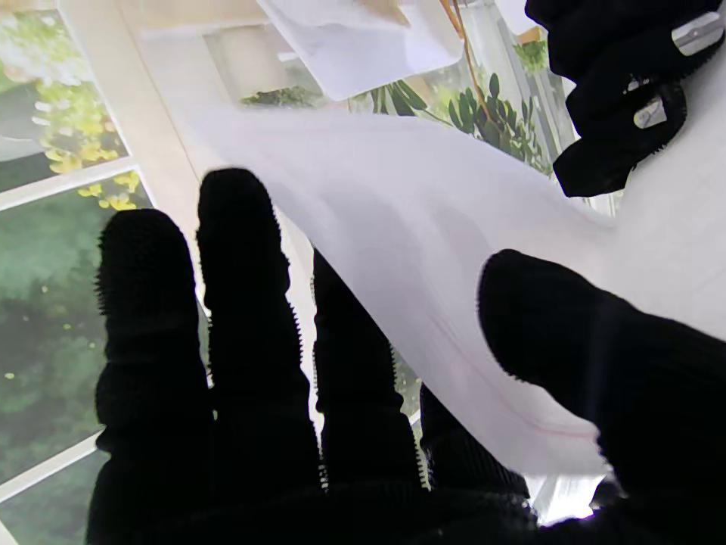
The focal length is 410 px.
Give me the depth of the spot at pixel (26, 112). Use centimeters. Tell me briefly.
Depth: 31.3 cm.
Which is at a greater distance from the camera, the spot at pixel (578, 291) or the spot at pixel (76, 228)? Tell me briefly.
The spot at pixel (76, 228), I'd say.
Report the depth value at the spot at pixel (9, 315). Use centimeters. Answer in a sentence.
The spot at pixel (9, 315) sits about 31.9 cm away.
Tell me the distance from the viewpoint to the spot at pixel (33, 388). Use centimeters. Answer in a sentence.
The spot at pixel (33, 388) sits about 33.3 cm away.
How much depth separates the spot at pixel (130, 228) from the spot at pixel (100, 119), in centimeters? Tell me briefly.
Roughly 26.0 cm.
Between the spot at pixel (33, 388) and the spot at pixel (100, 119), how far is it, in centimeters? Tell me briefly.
Around 23.8 cm.
